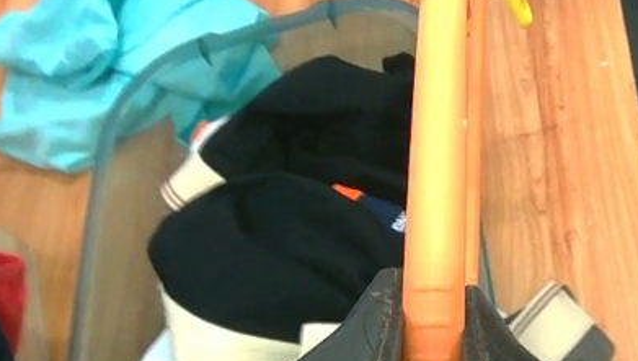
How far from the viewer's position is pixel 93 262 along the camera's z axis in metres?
0.467

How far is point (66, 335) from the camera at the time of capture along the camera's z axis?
554 millimetres

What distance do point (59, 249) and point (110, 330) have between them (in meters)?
0.162

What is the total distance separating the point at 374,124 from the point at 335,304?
0.115m

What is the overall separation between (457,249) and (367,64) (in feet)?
1.341

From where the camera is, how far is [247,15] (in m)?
0.606

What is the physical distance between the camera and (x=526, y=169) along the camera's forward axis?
47.3 centimetres

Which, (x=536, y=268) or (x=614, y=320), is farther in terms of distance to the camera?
(x=536, y=268)

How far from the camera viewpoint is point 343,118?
0.435 metres

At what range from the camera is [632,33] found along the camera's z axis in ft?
1.644

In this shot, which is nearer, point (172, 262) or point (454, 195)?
point (454, 195)

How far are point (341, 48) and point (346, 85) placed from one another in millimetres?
84

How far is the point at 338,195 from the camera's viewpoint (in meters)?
0.404

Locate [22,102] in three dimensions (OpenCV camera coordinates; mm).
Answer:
(-267, -71, 702)

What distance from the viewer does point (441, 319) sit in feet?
0.385

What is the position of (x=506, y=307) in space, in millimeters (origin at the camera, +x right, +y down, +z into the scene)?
(119, 80, 430)

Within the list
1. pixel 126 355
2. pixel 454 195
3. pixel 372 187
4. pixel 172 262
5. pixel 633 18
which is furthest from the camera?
pixel 633 18

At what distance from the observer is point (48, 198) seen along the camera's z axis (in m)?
0.634

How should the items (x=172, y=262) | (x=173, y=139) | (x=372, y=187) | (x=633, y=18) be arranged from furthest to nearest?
(x=173, y=139) > (x=633, y=18) > (x=372, y=187) > (x=172, y=262)

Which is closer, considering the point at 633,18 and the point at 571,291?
the point at 571,291

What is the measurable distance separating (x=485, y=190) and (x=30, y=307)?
0.350 m

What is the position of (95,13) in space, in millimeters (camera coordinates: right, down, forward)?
(-187, -142, 647)
